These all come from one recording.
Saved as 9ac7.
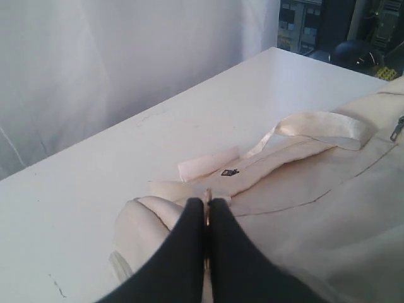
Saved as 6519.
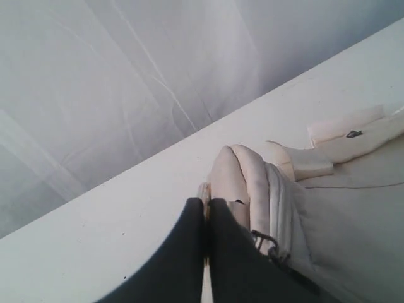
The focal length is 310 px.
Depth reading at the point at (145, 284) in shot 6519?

6.5 centimetres

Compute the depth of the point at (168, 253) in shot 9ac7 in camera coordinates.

7.9 centimetres

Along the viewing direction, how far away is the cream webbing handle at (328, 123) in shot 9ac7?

42.7 centimetres

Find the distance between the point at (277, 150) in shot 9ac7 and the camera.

45.2 centimetres

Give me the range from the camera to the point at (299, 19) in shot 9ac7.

218.7 centimetres

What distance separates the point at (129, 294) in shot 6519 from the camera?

6.1 centimetres

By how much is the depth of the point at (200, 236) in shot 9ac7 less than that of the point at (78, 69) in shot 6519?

49.0 centimetres

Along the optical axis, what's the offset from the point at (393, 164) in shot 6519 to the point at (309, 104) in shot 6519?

25.5 centimetres

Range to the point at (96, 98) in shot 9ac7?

62.9 centimetres

